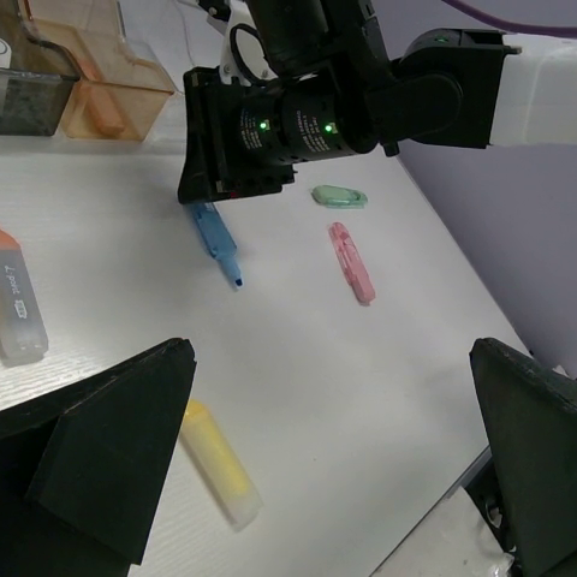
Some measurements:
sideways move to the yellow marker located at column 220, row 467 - left by 0.081 m
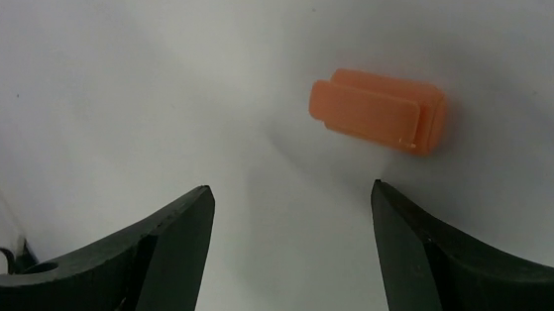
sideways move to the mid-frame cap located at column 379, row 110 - right by 0.028 m
